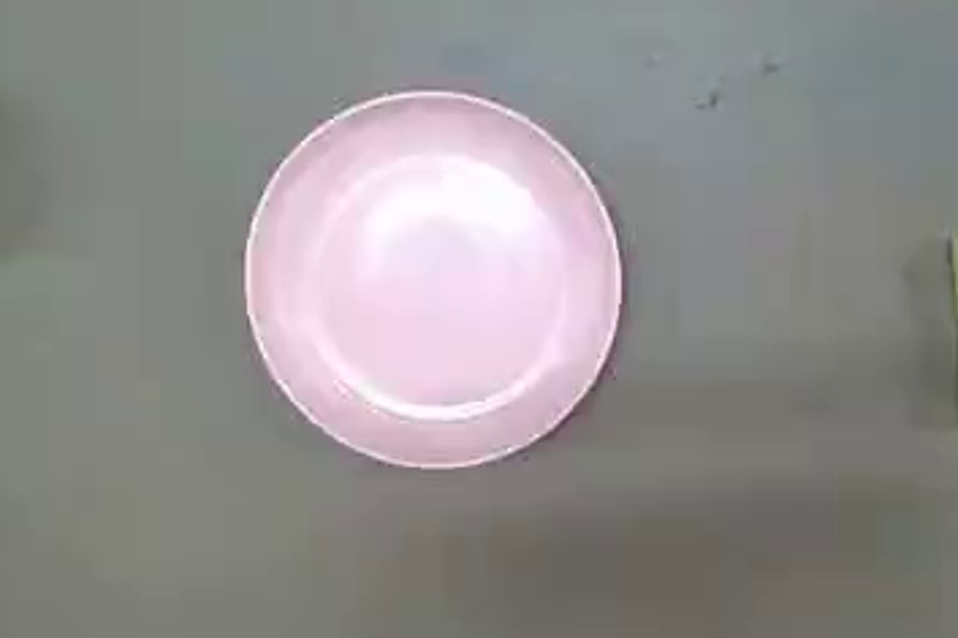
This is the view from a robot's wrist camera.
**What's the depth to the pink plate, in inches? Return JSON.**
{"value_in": 22.4}

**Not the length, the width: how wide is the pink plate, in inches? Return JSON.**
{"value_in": 7.8}

